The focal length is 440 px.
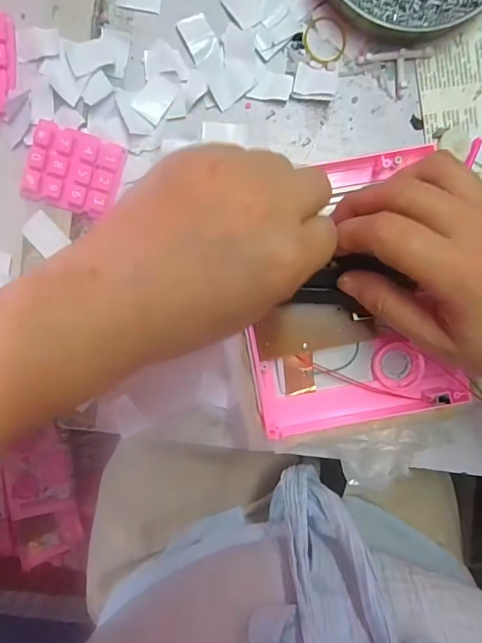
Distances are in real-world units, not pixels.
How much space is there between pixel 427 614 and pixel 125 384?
0.734 ft

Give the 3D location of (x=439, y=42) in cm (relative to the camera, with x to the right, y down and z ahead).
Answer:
(13.6, -19.2, 30.3)

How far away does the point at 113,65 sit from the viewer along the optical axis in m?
0.293

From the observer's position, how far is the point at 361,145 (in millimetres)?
307

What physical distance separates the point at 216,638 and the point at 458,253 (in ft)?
0.689

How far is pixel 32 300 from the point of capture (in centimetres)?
16.5

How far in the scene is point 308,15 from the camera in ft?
0.983

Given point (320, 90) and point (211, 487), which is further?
point (211, 487)

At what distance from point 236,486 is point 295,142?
27.6 centimetres

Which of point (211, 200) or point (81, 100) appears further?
point (81, 100)

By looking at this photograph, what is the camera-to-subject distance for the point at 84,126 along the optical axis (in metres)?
0.290

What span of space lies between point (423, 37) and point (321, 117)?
0.285 feet

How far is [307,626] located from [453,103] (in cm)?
33.3

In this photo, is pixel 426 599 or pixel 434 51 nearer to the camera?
pixel 426 599

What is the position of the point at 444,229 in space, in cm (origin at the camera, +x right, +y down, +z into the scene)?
(9.1, -4.2, 19.8)

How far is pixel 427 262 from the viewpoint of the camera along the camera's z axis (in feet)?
0.631

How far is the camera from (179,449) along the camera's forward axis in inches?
14.46

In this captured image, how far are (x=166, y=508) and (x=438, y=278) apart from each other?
285 mm

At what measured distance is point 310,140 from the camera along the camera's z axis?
307mm

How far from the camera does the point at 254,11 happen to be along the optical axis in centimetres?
29.5

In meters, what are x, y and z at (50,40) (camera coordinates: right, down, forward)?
(-0.125, -0.184, 0.288)

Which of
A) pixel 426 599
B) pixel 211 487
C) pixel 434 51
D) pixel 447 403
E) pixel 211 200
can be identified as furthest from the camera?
pixel 211 487

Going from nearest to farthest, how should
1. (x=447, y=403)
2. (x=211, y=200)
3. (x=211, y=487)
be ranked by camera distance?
(x=211, y=200)
(x=447, y=403)
(x=211, y=487)
